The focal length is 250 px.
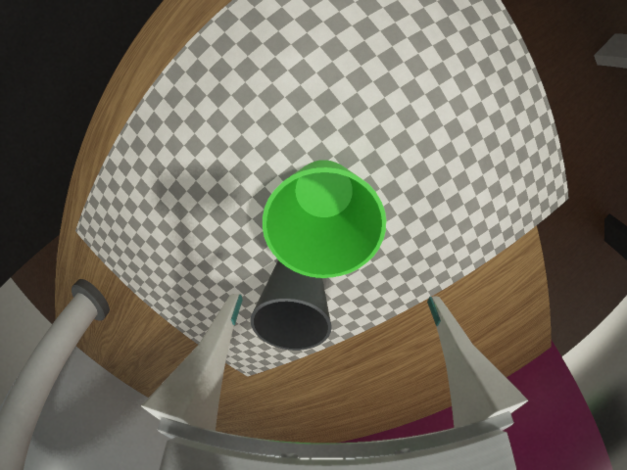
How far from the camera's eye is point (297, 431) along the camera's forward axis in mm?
602

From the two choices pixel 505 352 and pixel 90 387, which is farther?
pixel 90 387

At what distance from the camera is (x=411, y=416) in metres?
0.542

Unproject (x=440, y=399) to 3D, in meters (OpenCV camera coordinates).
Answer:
(0.315, 0.408, 0.487)

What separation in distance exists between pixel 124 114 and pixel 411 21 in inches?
11.76

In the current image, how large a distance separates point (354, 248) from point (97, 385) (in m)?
0.869

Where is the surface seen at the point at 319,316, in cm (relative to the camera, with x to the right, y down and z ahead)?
(0.6, 8.1, 24.4)

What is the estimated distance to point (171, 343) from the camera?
1.282 feet

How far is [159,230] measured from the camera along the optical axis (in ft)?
0.883

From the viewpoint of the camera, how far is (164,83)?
187 millimetres

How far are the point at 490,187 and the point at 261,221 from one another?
25.2 cm

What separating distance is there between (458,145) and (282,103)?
17.1cm

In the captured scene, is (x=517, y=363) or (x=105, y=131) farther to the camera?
(x=517, y=363)

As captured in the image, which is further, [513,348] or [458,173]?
[513,348]

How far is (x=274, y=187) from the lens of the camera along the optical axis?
24.1 cm

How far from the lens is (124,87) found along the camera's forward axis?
18.6 centimetres

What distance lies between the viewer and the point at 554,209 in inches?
9.17

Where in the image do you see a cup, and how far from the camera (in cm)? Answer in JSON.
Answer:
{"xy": [324, 220], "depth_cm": 24.6}
